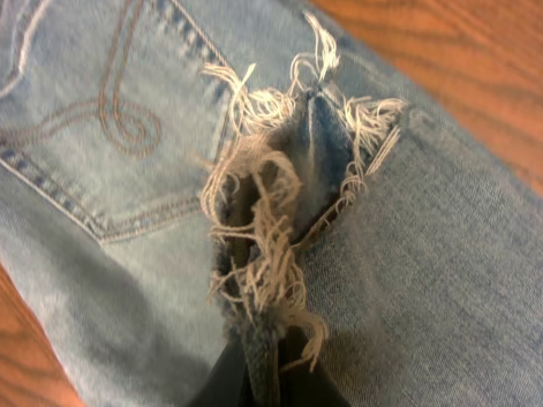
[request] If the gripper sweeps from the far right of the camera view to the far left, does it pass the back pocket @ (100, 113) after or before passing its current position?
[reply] After.
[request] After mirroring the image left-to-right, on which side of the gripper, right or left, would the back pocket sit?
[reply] Right.
